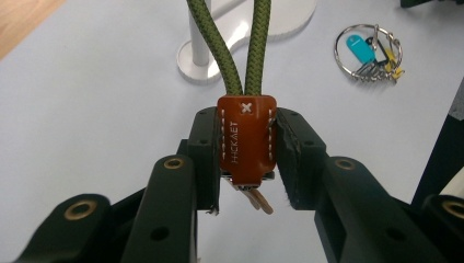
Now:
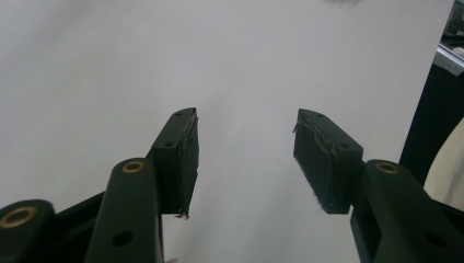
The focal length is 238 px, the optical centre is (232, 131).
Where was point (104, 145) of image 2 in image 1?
[224, 202]
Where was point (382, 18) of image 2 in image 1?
[403, 101]
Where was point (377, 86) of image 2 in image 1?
[396, 156]
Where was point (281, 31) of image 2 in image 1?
[330, 117]
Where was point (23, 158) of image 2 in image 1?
hidden
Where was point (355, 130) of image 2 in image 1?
hidden
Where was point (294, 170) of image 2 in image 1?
hidden
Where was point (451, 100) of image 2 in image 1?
[456, 149]
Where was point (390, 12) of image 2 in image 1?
[409, 96]
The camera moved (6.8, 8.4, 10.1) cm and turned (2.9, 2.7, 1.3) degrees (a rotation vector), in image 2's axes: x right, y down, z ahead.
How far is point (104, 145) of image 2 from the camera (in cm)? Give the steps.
In image 1: (224, 202)
Lens distortion: small
With the camera's turn undone = (224, 202) rotated by (-2.9, -2.7, -1.3) degrees = (214, 216)
Parallax in x = 214 - 104 = 110 px
Pixels from centre = 214 - 232 = -18 px
Depth = (focal length × move right - pixels from centre × move ahead) / parallax = (238 × 6.8 - (-18) × 10.1) / 110 = (1618.4 - (-181.8)) / 110 = 1800.2 / 110 = 16.4 cm
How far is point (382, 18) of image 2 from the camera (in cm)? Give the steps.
In image 1: (403, 101)
Lens distortion: small
With the camera's turn undone = (403, 101) rotated by (-2.9, -2.7, -1.3) degrees = (385, 110)
Parallax in y = 110 - 18 = 92 px
Pixels from centre = 110 - 131 = -21 px
Depth = (focal length × move down - pixels from centre × move ahead) / parallax = (238 × 8.4 - (-21) × 10.1) / 92 = (1999.2 - (-212.1)) / 92 = 2211.3 / 92 = 24.0 cm
